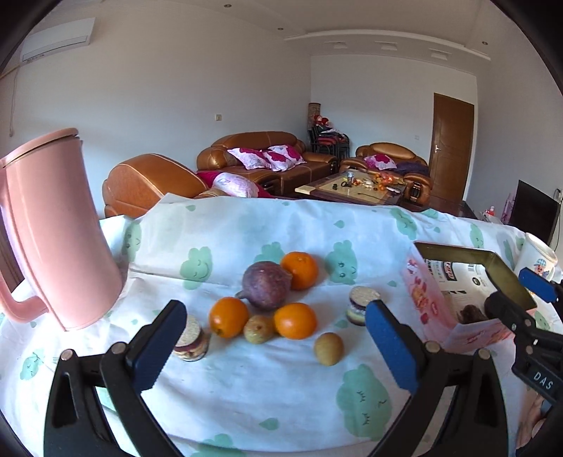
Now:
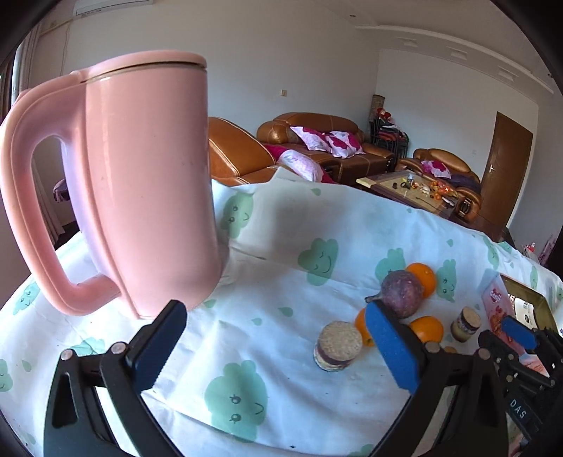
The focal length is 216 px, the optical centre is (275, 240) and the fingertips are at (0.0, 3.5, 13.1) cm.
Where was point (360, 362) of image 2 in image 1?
[218, 353]
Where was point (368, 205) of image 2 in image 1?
[240, 208]
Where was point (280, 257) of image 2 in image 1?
[166, 271]
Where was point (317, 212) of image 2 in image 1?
[191, 226]
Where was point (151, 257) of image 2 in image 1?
[60, 280]
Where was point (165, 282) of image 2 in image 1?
[74, 300]
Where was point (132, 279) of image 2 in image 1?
[53, 299]
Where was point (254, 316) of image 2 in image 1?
[133, 318]
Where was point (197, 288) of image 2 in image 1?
[97, 303]
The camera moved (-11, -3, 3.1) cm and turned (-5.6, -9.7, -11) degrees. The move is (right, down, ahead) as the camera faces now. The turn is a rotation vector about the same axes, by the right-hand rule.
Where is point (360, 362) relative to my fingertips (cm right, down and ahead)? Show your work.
Same point in image 1: (218, 353)
Lens distortion: too large to triangulate
Depth by eye ≈ 15.4 cm
Right of the camera ≈ 7.3 cm
Down from the camera ≈ 10.5 cm
Offset = (right, down, depth) − fingertips = (7.3, 10.5, 15.4) − (0.0, 3.5, 13.1) = (7.3, 7.0, 2.3) cm
Between the fingers? no
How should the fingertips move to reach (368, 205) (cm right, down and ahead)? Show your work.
Same point in image 1: (240, 208)
Lens distortion: too large to triangulate
Depth by eye ≈ 26.8 cm
Right of the camera ≈ 12.5 cm
Down from the camera ≈ -4.7 cm
Offset = (right, down, depth) − fingertips = (12.5, -4.7, 26.8) − (0.0, 3.5, 13.1) = (12.5, -8.2, 13.7) cm
Between the fingers? no
